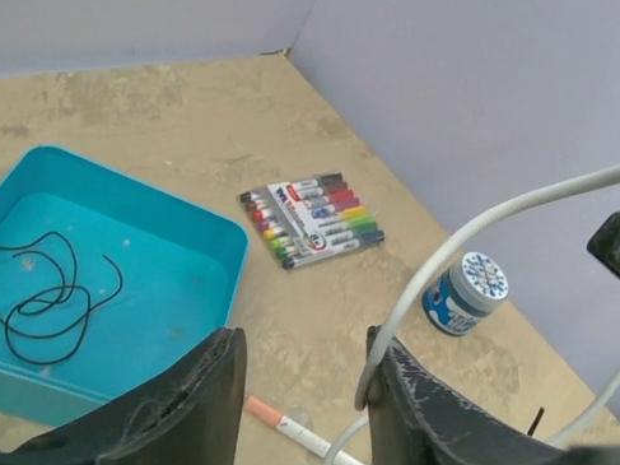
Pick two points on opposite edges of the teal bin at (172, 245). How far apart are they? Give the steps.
Physical span ≈ 19.3 cm
Opposite edges: (20, 415), (121, 175)
Apparent span = √((121 − 20)² + (415 − 175)²) = 260 px
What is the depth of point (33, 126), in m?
0.50
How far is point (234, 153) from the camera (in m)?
0.60
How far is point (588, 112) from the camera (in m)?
0.59
